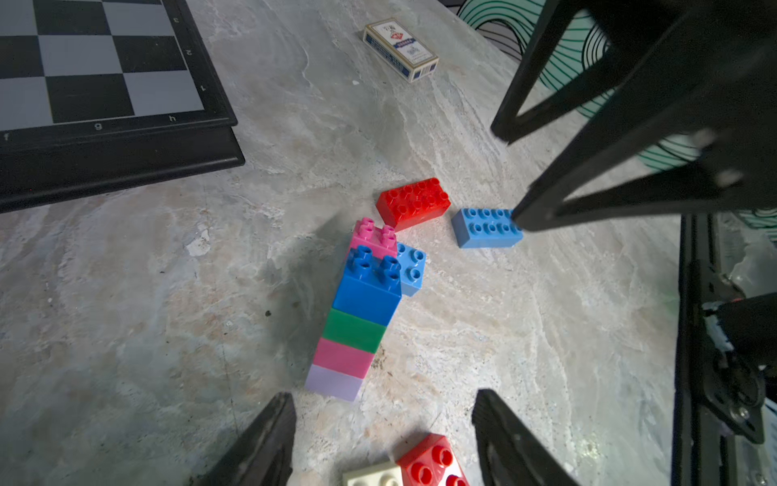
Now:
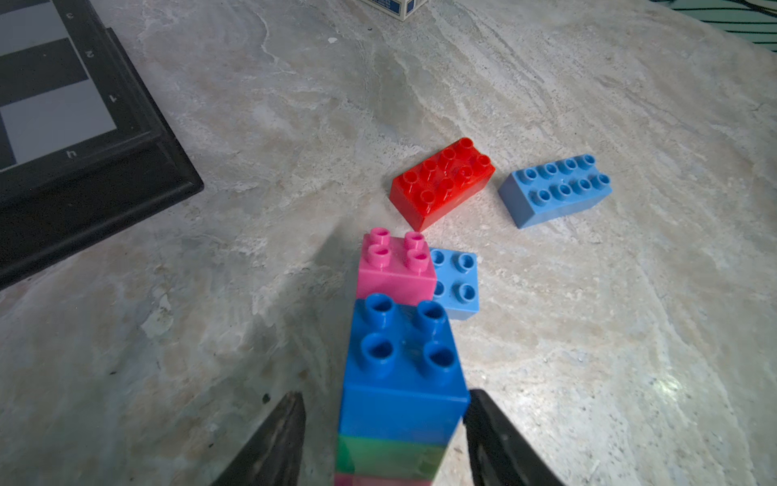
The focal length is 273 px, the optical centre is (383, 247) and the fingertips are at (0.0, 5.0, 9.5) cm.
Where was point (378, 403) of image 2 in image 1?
[358, 288]
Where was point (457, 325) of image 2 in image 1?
[405, 299]
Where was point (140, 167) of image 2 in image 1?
[211, 138]
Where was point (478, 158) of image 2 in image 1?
[440, 193]
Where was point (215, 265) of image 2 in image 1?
[245, 219]
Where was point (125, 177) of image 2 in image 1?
[199, 142]
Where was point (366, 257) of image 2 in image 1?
[357, 230]
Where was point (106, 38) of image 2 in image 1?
[202, 44]
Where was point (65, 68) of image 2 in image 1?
[171, 58]
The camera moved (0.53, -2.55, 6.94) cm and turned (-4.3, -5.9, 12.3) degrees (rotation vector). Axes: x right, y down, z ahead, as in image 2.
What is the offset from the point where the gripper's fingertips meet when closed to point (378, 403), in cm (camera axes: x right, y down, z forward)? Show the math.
In image 1: (358, 288)
Lens distortion: small
Corrected for the turn = (358, 288) rotated by (4.3, 5.9, -12.3) degrees = (393, 269)
Shift in y = 269 - 403 = -134 px
Pixels from centre = 269 - 247 = 22 px
Depth = (focal length * move down - pixels from centre * move ahead) / shift = (273 * (-2.55) - 22 * 6.94) / (-134) = (-696.15 - 152.68) / (-134) = -848.83 / (-134) = 6.3 cm
Right of the camera ~ -0.1 cm
Down from the camera ~ 3.4 cm
Offset = (right, down, depth) - fingertips = (-0.1, 3.4, 6.3) - (0.0, 5.0, 9.5) = (-0.1, -1.6, -3.2) cm
Is that point where the fingertips would close? no
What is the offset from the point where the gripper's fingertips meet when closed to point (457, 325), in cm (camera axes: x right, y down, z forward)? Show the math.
In image 1: (405, 299)
Lens distortion: small
Corrected for the turn = (405, 299) rotated by (4.3, 5.9, -12.3) degrees = (442, 270)
Shift in y = 270 - 325 = -55 px
Pixels from centre = 270 - 247 = 23 px
Depth = (focal length * move down - pixels from centre * move ahead) / shift = (273 * (-2.55) - 23 * 6.94) / (-55) = (-696.15 - 159.62) / (-55) = -855.77 / (-55) = 15.6 cm
Right of the camera ~ 4.3 cm
Down from the camera ~ 4.2 cm
Offset = (right, down, depth) - fingertips = (4.3, 4.2, 15.6) - (0.0, 5.0, 9.5) = (4.3, -0.8, 6.1) cm
Is that point where the fingertips would close? no
